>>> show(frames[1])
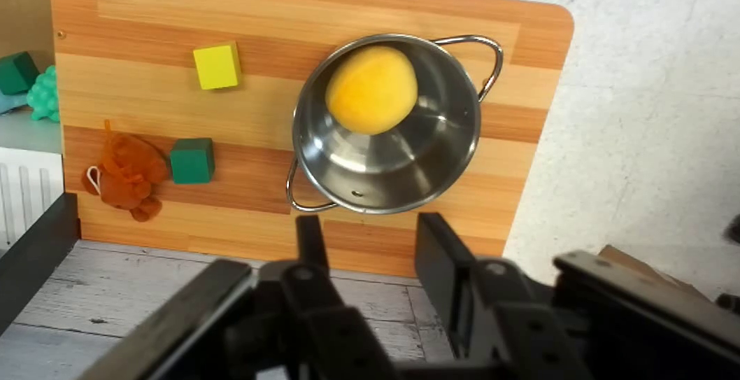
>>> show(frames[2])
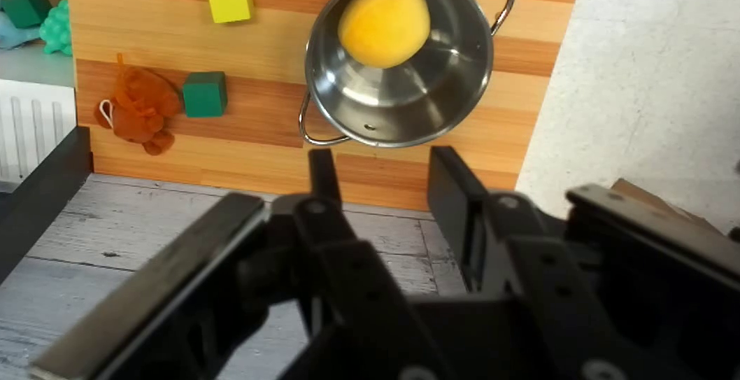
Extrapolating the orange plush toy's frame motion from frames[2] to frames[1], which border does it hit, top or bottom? bottom
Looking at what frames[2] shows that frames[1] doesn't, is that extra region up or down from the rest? down
